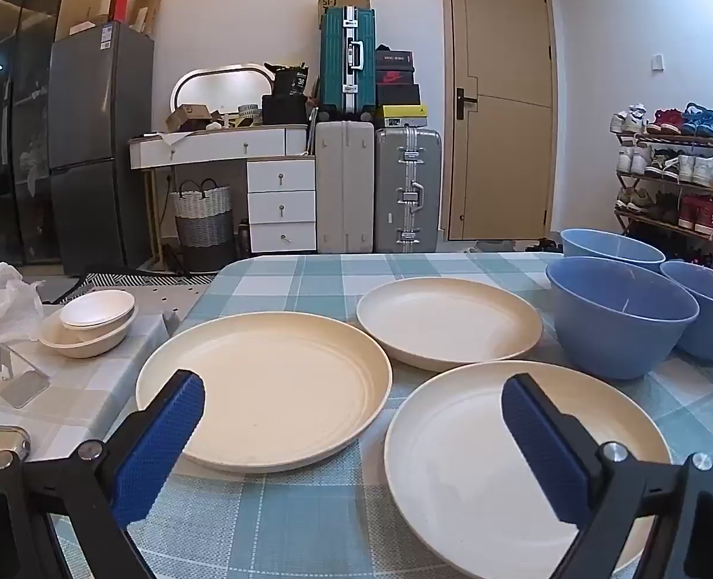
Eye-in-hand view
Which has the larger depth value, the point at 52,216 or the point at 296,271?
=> The point at 52,216
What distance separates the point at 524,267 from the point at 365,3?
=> 2.26 metres
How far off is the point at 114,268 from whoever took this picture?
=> 2.07 metres
